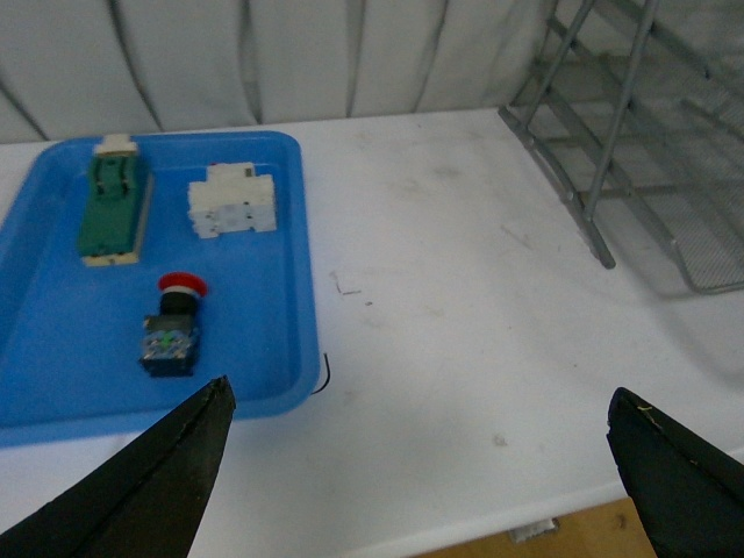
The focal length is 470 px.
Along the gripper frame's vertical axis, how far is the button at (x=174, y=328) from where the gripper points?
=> Down by 12.8 cm
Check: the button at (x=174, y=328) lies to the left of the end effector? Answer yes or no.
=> Yes
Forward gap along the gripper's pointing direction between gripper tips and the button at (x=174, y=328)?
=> 20.2 cm
